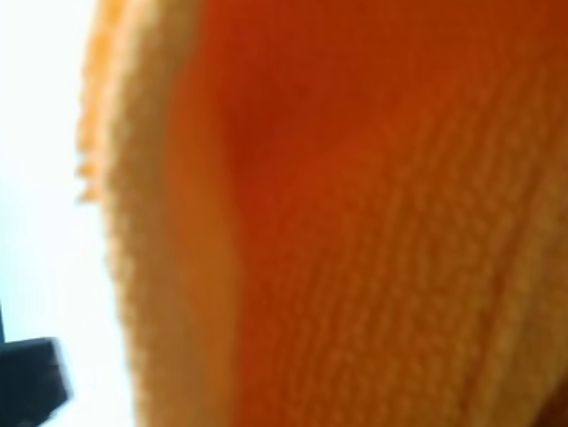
1. In terms of depth, which comes first from the camera: the point at <47, 235> or the point at <14, 302>?
The point at <47, 235>.
2. What's the z-distance of the point at <89, 283> from the camera, in inches?
Roughly 14.5 in.
3. Quick one: the point at <490, 299> nearer the lens than the point at <20, 155>?
Yes.
4. What's the camera's distance to the point at <48, 130>, in inches?
Roughly 15.1 in.
5. Please determine how far apart the point at <47, 235> and the point at <48, 130> are. Use inches.
Roughly 2.1 in.
